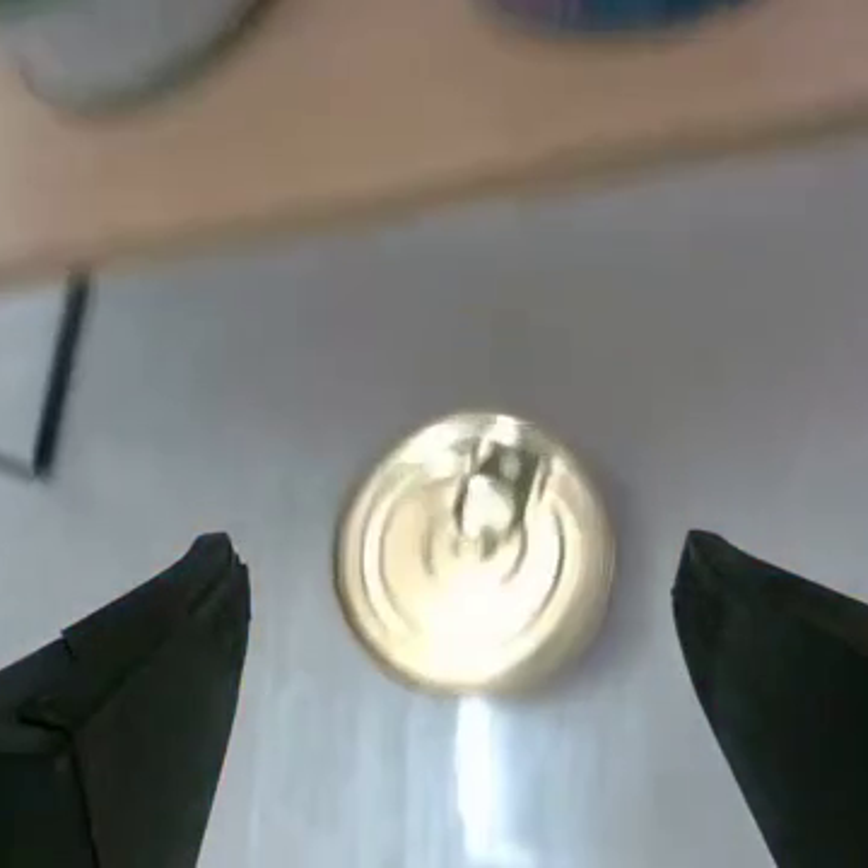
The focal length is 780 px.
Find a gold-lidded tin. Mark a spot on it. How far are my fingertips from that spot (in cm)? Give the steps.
Where the fingertips would meet: pixel (460, 578), depth ≈ 11.0 cm
Gold-lidded tin: pixel (473, 529), depth ≈ 28.2 cm
Forward = object depth - fingertip depth = 28.2 - 11.0 = 17.2 cm
Right of the fingertips ≈ 2.1 cm
Down from the fingertips ≈ 1.2 cm
Distance = √(forward² + right² + down²) = √(17.2² + 2.1² + 1.2²) = 17.4 cm
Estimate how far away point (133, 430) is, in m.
0.356
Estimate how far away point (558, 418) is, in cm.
28.9
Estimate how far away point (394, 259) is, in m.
0.340
